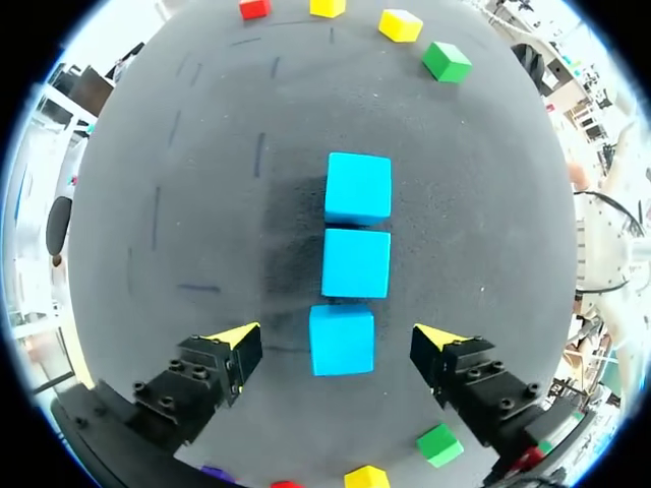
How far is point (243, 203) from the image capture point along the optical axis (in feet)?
0.392

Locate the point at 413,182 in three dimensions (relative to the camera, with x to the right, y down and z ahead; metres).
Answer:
(0.050, -0.043, 0.127)

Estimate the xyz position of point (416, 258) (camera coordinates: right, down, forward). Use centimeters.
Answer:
(5.0, 0.6, 12.5)

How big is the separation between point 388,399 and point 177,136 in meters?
0.253

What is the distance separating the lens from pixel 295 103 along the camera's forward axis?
0.406ft

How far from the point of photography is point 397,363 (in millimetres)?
122

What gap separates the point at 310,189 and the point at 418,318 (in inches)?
4.10

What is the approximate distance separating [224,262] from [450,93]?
8.89 inches

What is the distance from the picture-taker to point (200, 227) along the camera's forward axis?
117mm

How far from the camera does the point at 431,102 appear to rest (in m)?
0.131

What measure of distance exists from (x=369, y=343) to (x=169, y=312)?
135 millimetres

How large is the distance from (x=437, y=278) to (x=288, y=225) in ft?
0.323

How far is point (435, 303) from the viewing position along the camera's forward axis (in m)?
0.125

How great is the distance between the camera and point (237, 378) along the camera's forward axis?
2.81 inches

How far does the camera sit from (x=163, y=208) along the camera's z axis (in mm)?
115

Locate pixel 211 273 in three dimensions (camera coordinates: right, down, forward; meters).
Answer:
(-0.077, 0.016, 0.117)

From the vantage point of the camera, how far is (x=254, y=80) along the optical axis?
123 mm

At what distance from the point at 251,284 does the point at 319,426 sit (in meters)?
0.116
